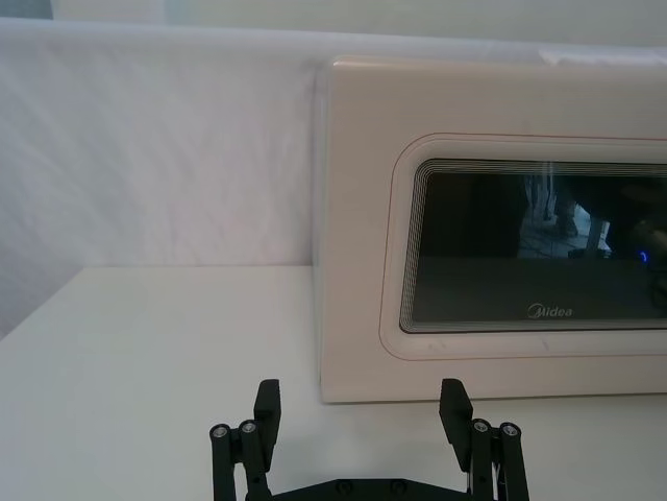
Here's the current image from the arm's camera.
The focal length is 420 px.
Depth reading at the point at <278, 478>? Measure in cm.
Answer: About 28.7 centimetres.
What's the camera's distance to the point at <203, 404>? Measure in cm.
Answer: The depth is 34.5 centimetres.
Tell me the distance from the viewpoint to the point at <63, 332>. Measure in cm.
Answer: It's 41.8 centimetres away.
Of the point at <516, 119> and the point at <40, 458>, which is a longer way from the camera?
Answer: My answer is the point at <40, 458>.
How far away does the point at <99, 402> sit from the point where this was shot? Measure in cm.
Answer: 33.8 centimetres from the camera.
